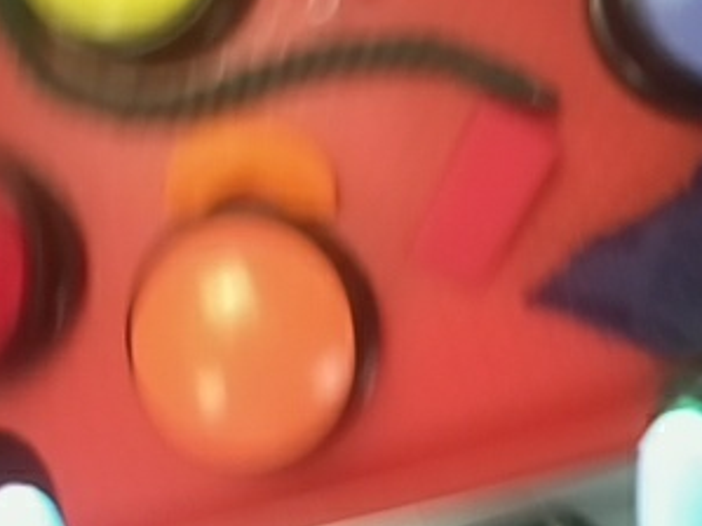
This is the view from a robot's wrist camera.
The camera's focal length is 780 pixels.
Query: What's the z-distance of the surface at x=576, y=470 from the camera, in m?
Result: It's about 0.272 m away.
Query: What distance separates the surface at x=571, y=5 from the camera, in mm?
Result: Its depth is about 275 mm.
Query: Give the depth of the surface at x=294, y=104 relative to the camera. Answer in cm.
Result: Looks like 27.8 cm.
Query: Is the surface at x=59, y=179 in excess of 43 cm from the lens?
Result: No
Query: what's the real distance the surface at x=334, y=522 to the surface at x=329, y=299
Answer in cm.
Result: Estimated: 7.9 cm.
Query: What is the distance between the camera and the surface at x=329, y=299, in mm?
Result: The surface at x=329, y=299 sits about 251 mm away.
